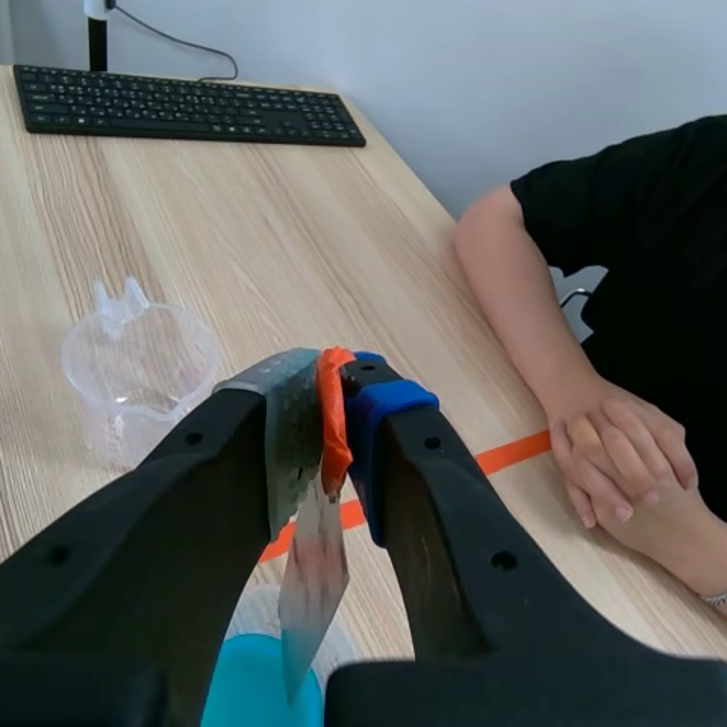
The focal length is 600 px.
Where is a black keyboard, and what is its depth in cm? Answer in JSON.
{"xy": [64, 102], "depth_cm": 65.4}
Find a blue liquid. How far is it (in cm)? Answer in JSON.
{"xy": [249, 695], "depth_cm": 32.8}
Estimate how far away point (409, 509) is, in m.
0.088
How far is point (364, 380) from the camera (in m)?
0.113
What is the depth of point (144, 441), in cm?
38.0
